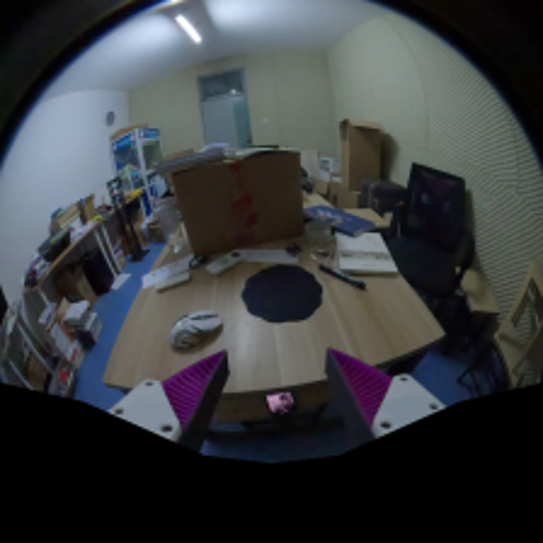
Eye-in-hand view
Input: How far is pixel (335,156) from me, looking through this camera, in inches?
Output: 133.0 in
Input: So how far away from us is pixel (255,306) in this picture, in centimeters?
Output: 49.8 cm
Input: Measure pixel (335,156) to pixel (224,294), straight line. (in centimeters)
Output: 380.0 cm
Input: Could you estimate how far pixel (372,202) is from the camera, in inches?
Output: 69.5 in
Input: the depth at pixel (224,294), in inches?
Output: 21.5 in
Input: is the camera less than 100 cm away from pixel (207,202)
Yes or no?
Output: yes
